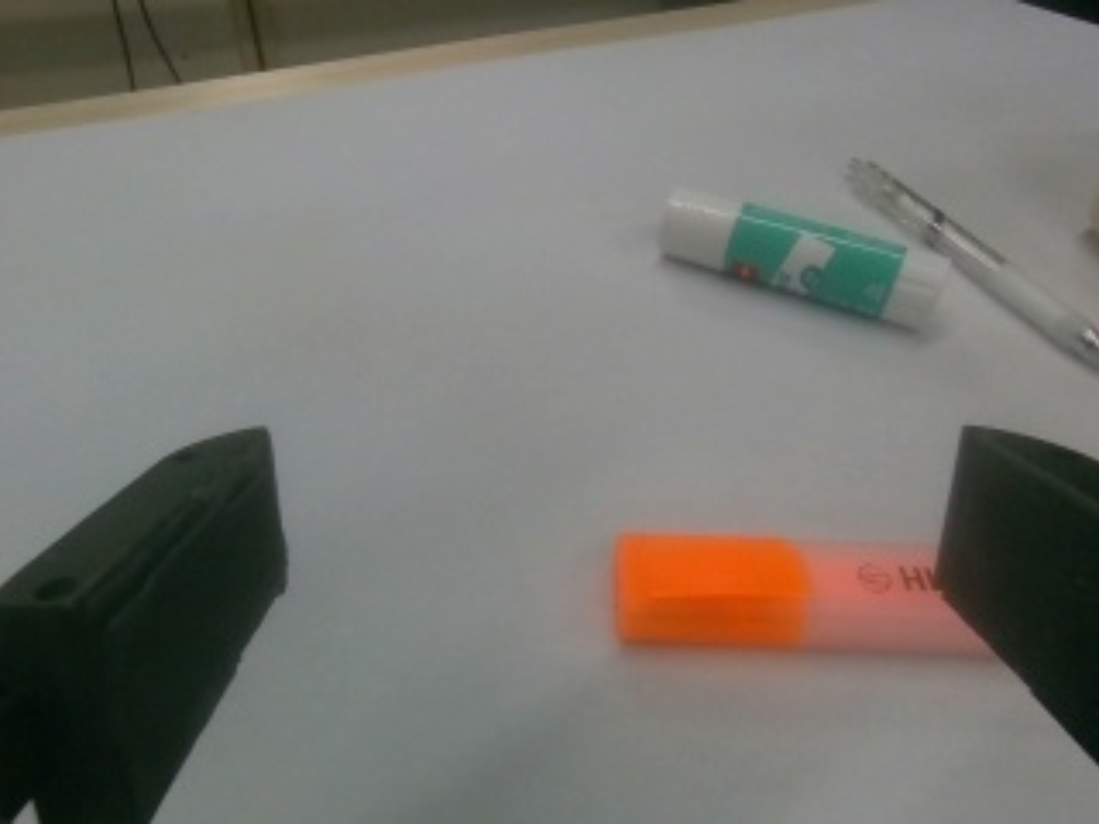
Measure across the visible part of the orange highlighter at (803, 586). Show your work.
Real span: about 2.3 cm
Opposite edges: (802, 645), (805, 542)
Span in pixels = sqrt((805 - 802)^2 + (645 - 542)^2) = 103 px
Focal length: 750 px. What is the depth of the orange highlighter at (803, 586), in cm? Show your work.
Depth = focal length * real span / span in pixels = 750 * 2.3 / 103 = 16.7 cm
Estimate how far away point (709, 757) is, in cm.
15.1
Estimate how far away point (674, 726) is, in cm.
15.5
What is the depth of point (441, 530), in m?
0.189
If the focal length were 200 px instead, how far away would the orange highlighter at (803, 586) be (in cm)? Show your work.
Depth = focal length * real span / span in pixels = 200 * 2.3 / 103 = 4.5 cm
